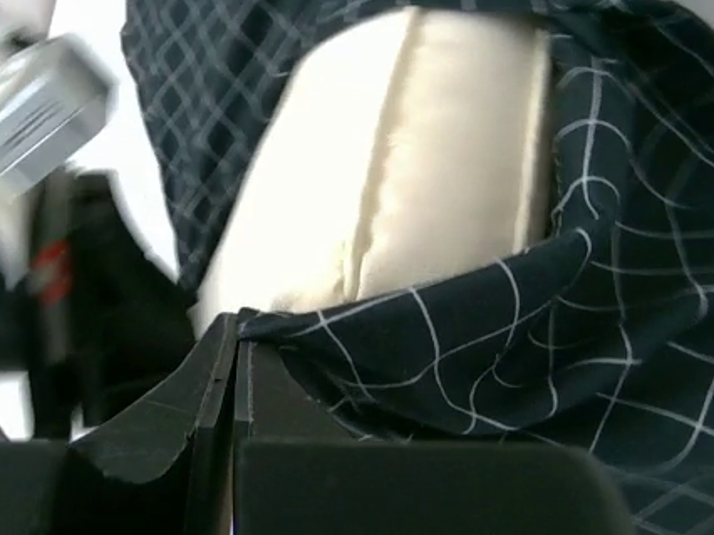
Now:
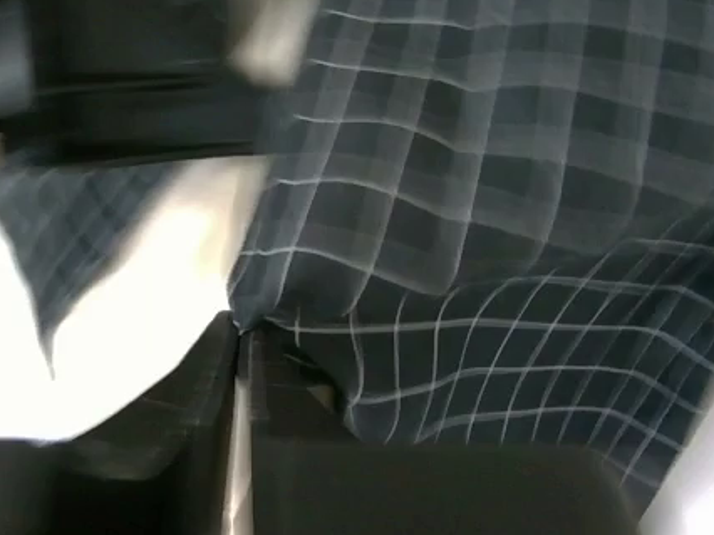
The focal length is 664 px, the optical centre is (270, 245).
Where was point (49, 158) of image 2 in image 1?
moved
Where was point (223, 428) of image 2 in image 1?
on the gripper
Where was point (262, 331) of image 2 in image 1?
on the gripper
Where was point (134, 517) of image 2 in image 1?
on the gripper
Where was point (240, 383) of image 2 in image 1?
on the gripper
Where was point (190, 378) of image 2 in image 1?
on the gripper
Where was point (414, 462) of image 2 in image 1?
on the gripper
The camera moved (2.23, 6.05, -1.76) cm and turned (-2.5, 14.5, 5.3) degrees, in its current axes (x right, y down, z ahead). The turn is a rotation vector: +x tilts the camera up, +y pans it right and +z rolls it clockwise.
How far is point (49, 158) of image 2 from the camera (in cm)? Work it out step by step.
In image 1: it moved, so can't triangulate
Depth ≈ 19.1 cm
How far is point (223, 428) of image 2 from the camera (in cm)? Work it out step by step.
In image 1: it moves with the camera, so can't triangulate
Depth ≈ 8.7 cm
